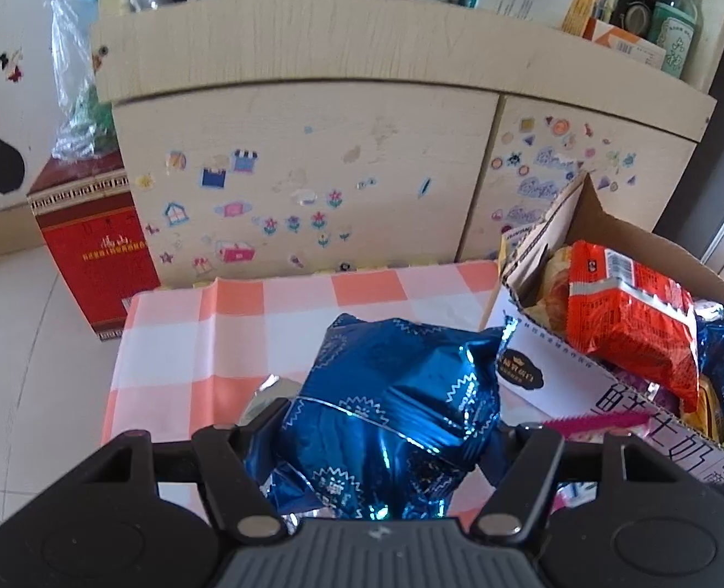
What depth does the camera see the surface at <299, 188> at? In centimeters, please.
Around 28.4 centimeters
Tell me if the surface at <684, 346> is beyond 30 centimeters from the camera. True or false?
False
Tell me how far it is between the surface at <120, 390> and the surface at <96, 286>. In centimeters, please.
Around 35.7 centimeters
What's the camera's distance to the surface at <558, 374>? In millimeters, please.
Around 214 millimeters
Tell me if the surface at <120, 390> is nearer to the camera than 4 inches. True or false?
False
